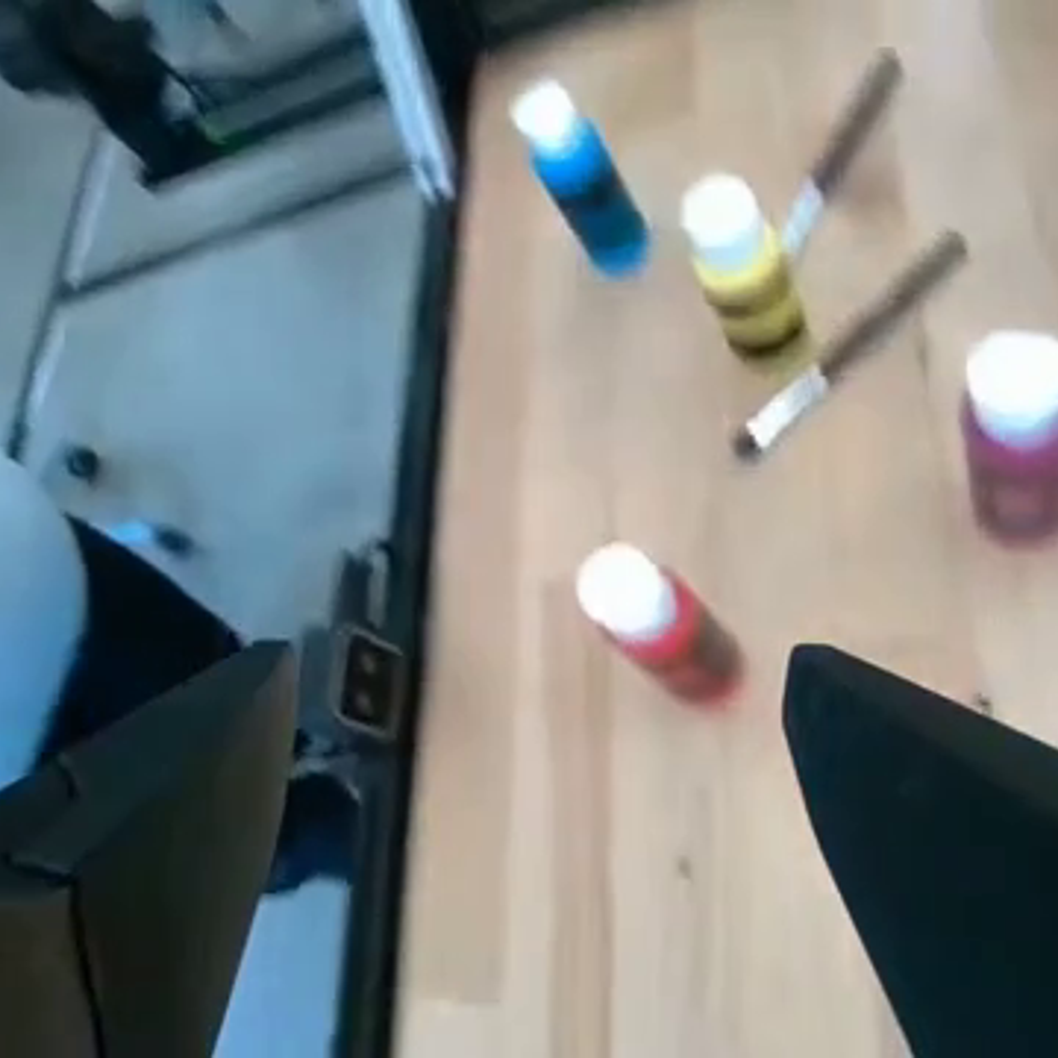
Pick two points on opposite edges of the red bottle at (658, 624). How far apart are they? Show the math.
Physical span ~ 3.1 cm
Edges: (629, 654), (691, 592)
Span in the image = sqrt((691 - 629)**2 + (654 - 592)**2) = 88 px
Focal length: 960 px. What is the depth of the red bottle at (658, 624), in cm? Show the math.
Depth = focal length * physical span / span in the image = 960 * 3.1 / 88 = 33.8 cm
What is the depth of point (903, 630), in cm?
36.0
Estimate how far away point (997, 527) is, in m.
0.346
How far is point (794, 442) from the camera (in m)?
0.412
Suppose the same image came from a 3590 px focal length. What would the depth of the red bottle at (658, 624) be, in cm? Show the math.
Depth = focal length * physical span / span in the image = 3590 * 3.1 / 88 = 126.5 cm
